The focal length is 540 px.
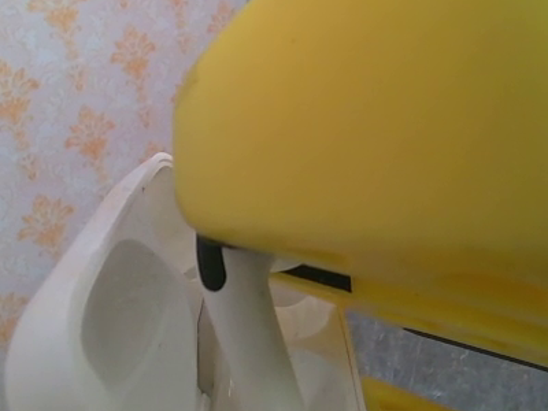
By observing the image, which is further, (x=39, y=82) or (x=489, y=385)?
(x=489, y=385)

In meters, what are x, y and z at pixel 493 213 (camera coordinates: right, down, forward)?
(0.012, 0.000, 0.030)

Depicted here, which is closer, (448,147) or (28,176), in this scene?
(448,147)

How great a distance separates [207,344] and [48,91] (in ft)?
1.513

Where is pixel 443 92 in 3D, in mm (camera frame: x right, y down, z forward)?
(10, -6, 31)

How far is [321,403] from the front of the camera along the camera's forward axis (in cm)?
6.6

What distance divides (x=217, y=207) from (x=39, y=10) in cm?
48.0

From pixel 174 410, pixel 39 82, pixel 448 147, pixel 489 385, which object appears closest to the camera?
pixel 448 147

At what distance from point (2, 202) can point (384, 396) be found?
46.1 centimetres

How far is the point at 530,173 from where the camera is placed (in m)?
0.028

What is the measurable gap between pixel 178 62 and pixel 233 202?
58.5 centimetres

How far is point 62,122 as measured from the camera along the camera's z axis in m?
0.494

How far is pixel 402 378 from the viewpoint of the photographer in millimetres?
512

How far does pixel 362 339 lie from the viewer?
563 millimetres

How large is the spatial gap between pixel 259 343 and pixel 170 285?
1.7 cm

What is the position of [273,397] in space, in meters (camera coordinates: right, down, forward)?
(0.000, 0.022, 0.062)

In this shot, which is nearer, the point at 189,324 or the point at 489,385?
the point at 189,324

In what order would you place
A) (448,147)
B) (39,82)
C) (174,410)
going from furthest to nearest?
(39,82)
(174,410)
(448,147)

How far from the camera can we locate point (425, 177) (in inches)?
1.25

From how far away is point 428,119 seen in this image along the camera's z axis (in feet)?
0.104

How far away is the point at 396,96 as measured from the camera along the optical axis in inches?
1.30

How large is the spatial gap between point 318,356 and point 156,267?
0.98 inches

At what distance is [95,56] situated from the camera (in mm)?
508
